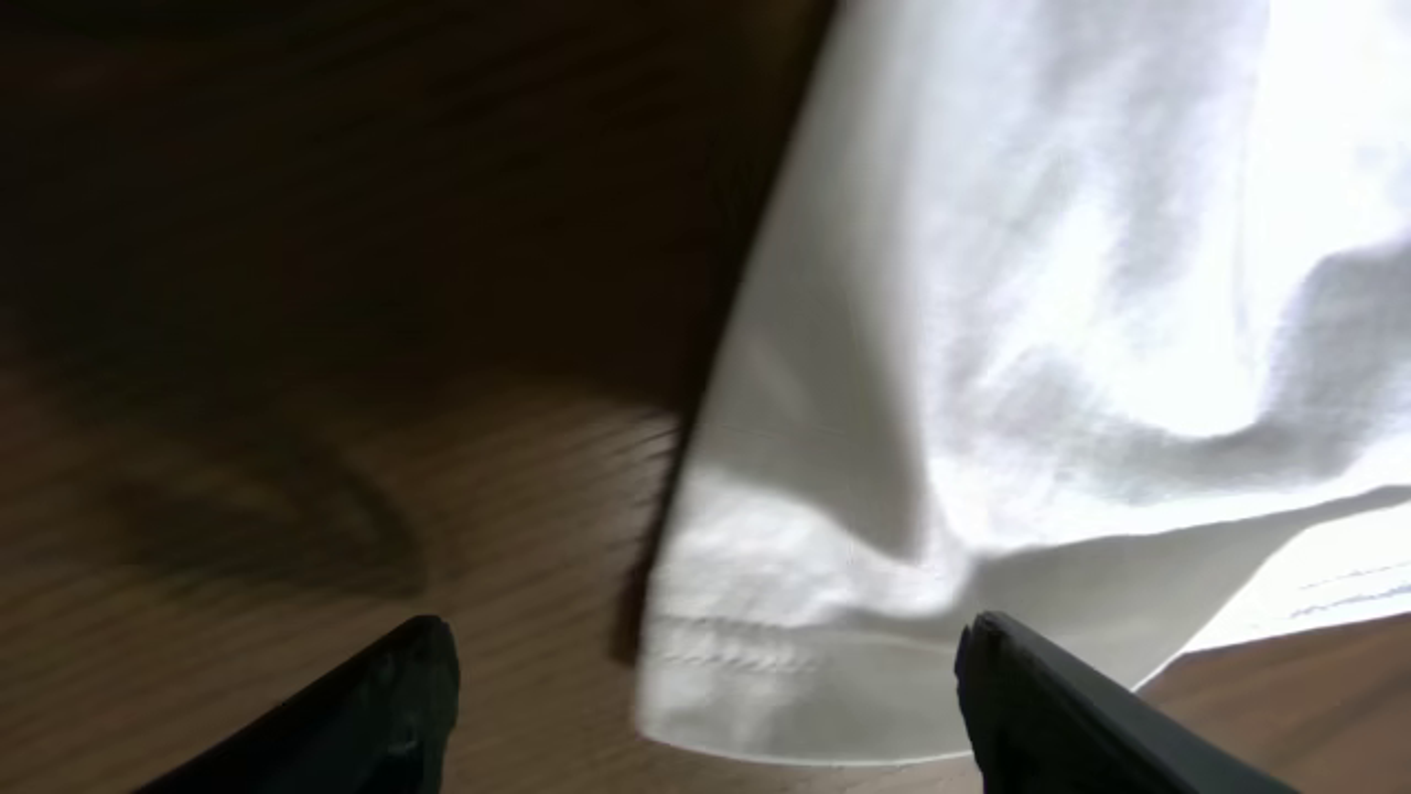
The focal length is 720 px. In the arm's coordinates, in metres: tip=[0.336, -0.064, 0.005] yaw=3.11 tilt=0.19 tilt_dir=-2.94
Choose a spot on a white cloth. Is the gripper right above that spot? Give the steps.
White cloth: at (1061, 387)
Where the gripper would land: (682, 567)
Error right in the image ≈ 0.058 m
Error up in the image ≈ 0.027 m
Image right, in the arm's axes = (cos(yaw), sin(yaw)) = (cos(3.11), sin(3.11)) = (-1.000, 0.032)
Image up, in the arm's axes = (-sin(yaw), cos(yaw)) = (-0.032, -1.000)
Move = error right · image right + error up · image up = 0.058 · (-1.000, 0.032) + 0.027 · (-0.032, -1.000) = (-0.059, -0.025) m
Target = tip + move = (0.336, -0.064) + (-0.059, -0.025) = (0.277, -0.089) m
Length of the move = √((-0.059)² + (-0.025)²) = 0.064 m
Lined up (within 0.02 m)? 0.064 ≥ 0.02, so no
